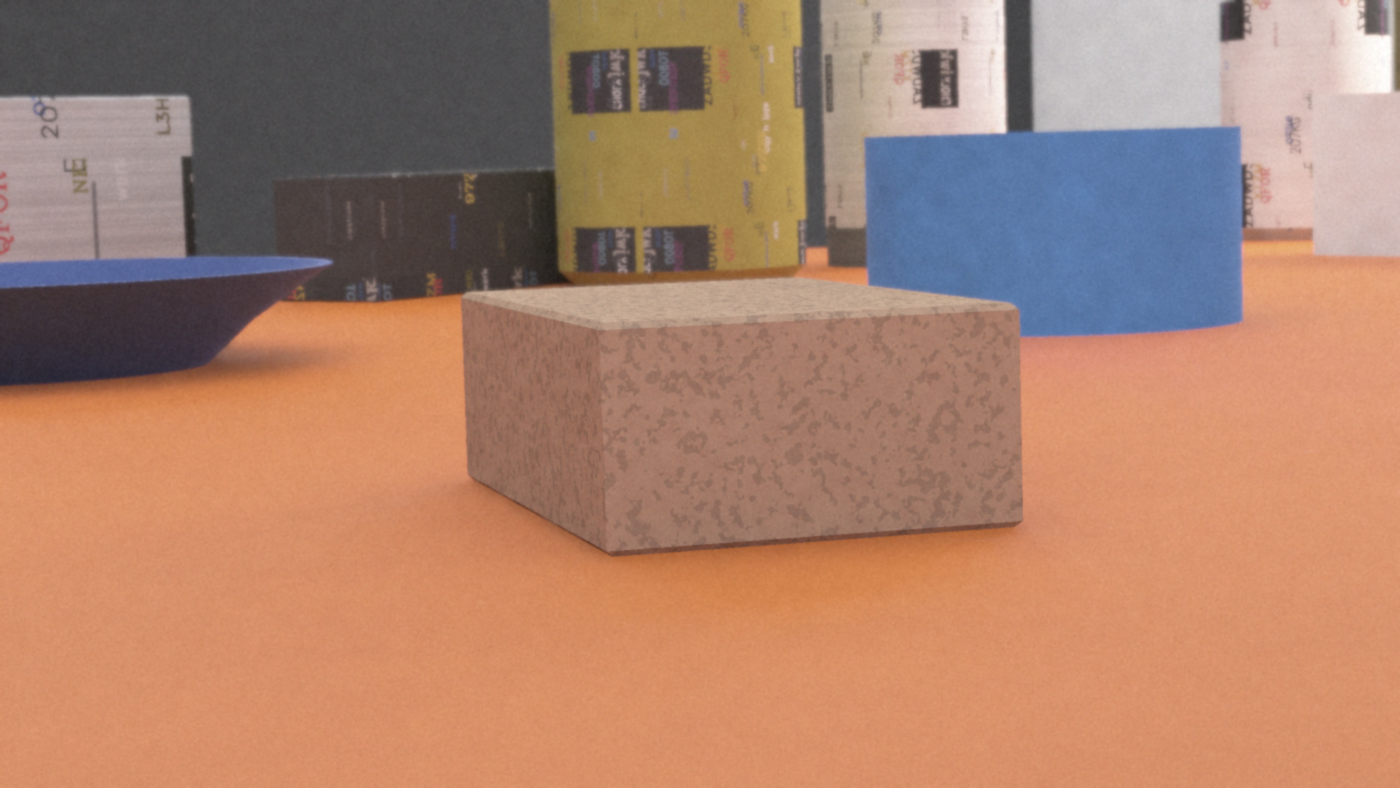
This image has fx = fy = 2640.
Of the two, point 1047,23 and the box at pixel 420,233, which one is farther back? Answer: point 1047,23
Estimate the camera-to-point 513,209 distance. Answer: 35.5 inches
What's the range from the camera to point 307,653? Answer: 9.9 inches
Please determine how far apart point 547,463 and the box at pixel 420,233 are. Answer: 21.3 inches
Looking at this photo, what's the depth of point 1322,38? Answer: 42.9 inches
